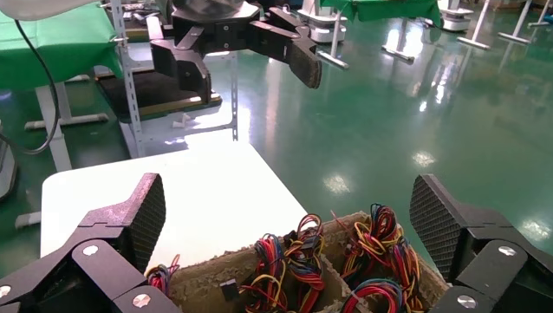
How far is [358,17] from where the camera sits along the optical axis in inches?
120.92

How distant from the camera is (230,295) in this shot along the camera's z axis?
0.394 meters

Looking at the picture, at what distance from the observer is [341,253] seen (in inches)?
19.32

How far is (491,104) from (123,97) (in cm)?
259.8

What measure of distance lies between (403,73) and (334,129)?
128.4cm

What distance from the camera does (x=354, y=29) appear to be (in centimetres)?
453.9

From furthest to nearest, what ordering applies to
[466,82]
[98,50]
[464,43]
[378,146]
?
[464,43] → [466,82] → [378,146] → [98,50]

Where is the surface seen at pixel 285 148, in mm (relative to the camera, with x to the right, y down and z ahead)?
(52, -46, 2259)

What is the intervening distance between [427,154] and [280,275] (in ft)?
6.724

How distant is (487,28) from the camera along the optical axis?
4.713 meters

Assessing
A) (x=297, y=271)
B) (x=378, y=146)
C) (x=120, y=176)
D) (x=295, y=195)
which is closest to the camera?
(x=297, y=271)

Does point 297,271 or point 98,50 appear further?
point 98,50

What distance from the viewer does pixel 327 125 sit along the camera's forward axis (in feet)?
8.228

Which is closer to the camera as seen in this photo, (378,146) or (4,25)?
(4,25)

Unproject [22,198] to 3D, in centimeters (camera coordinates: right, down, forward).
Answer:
(-122.9, 20.6, 177.2)

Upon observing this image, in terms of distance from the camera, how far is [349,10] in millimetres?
3085

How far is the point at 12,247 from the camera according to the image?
1514 mm

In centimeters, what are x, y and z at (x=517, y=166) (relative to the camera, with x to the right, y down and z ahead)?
(138.0, 6.0, 219.9)

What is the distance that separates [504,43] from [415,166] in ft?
9.626

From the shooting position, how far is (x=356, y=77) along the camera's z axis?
10.586 feet

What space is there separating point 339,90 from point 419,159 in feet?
3.264

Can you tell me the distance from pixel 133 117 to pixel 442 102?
2308 millimetres

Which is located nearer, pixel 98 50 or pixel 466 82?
pixel 98 50
